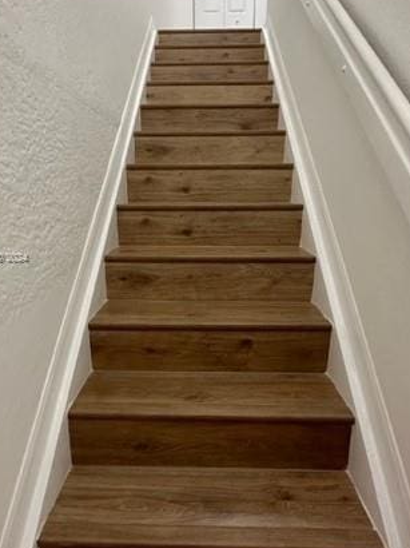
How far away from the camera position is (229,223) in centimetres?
169

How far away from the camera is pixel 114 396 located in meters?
1.24

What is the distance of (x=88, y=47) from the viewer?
1411 mm

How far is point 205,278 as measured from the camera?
5.06 feet

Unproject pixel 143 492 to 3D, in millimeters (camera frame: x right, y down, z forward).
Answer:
(-157, 554, 1100)

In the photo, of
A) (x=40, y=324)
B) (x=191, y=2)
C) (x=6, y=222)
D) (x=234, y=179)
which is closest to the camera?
(x=6, y=222)

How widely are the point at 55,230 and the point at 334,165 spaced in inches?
34.8

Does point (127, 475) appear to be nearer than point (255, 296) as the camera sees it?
Yes

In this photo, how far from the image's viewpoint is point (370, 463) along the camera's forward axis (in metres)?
1.02

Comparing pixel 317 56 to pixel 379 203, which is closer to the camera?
pixel 379 203

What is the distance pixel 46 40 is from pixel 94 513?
3.86 feet

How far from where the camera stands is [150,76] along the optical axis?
8.18 ft

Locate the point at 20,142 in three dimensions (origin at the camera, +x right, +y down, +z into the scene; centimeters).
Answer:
(-41, -29, 93)

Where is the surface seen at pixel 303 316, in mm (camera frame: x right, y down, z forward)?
(320, 135, 1394)

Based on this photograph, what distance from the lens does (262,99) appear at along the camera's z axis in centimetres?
225

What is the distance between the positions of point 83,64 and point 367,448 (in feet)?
4.55

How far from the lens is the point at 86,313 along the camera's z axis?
1.33m

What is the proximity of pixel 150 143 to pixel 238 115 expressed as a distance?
478 millimetres

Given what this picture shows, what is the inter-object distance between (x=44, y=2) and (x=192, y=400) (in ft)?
3.68

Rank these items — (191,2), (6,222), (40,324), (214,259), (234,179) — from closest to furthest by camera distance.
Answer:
(6,222) < (40,324) < (214,259) < (234,179) < (191,2)

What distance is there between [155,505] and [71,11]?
1384mm

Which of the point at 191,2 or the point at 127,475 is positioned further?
the point at 191,2

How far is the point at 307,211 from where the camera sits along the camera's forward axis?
5.16 ft
